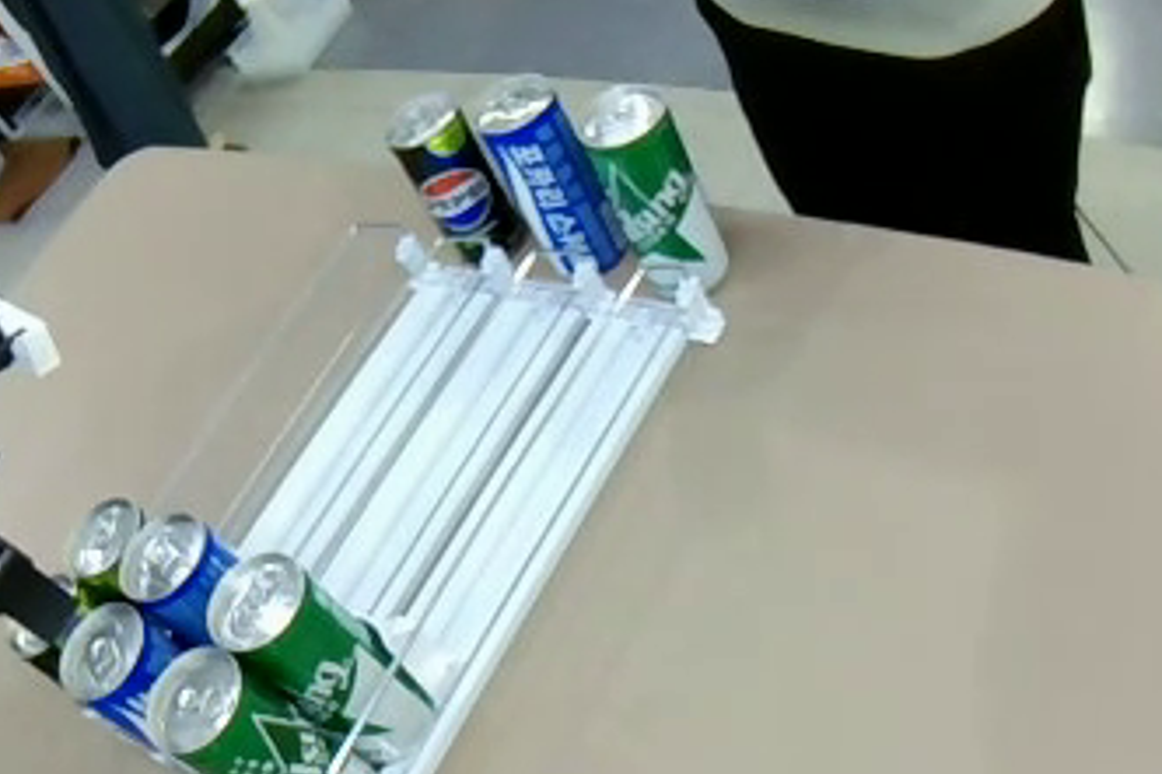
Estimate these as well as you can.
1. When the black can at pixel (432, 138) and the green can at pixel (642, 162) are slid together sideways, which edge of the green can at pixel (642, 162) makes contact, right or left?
Left
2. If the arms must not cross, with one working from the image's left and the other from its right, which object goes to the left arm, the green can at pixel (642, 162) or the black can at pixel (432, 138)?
The black can
